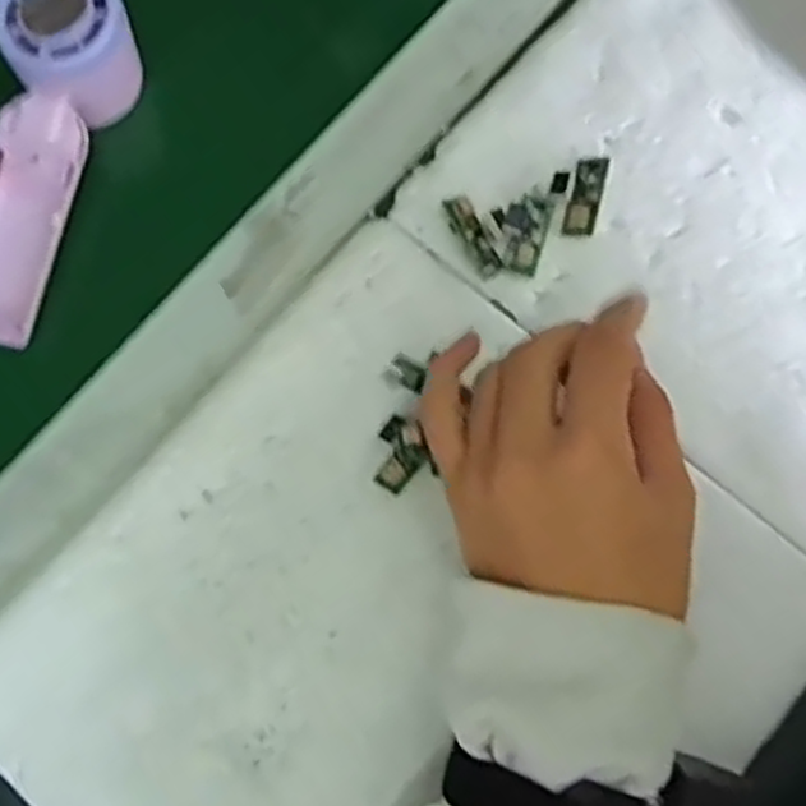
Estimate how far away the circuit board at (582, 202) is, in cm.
40.8
